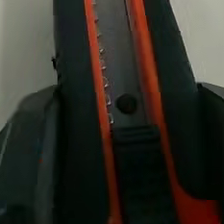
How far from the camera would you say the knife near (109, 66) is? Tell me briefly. Somewhere near 99 millimetres.
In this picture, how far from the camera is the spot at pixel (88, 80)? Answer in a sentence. That's 90 millimetres.
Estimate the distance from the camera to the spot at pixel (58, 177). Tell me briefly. 81 millimetres, roughly.
